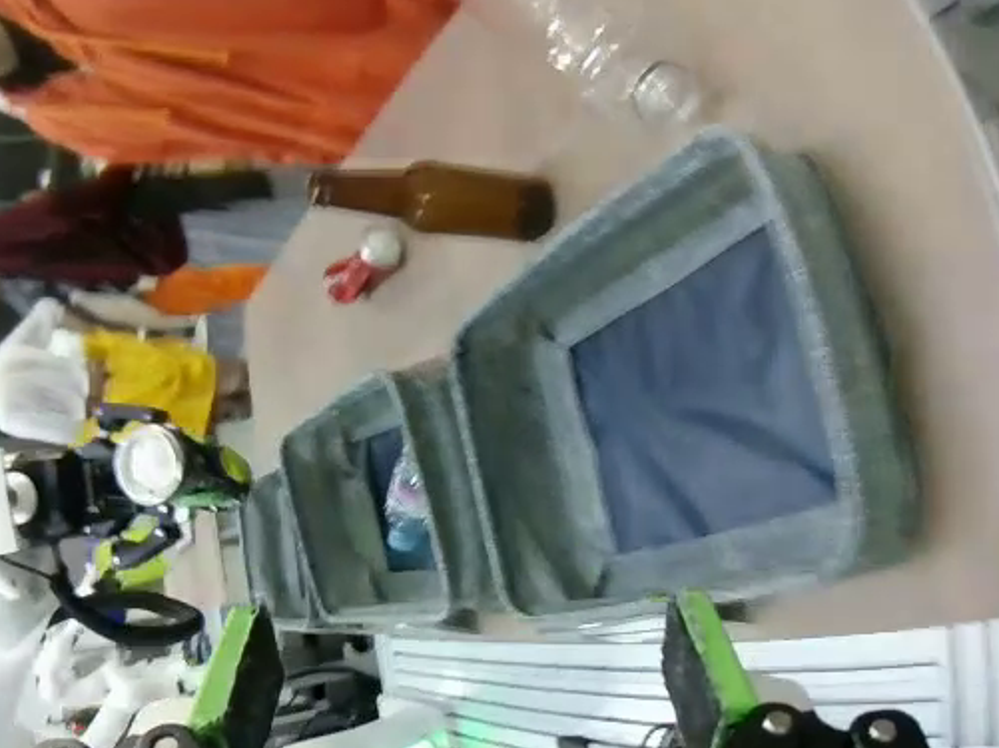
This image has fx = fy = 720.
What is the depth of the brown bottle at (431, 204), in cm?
52.5
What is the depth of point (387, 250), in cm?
75.2
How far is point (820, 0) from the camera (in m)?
0.321
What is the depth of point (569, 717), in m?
0.802
